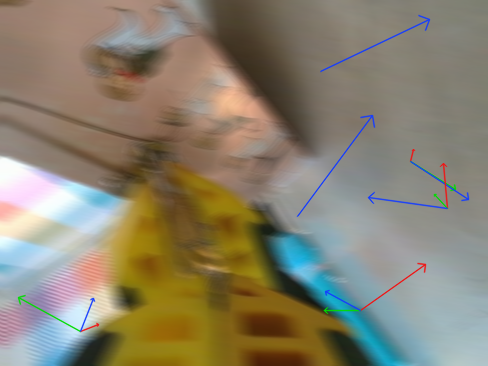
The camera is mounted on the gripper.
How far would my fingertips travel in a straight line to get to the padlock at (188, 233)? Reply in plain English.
The fingertips are 2.4 cm from the padlock at (188, 233).
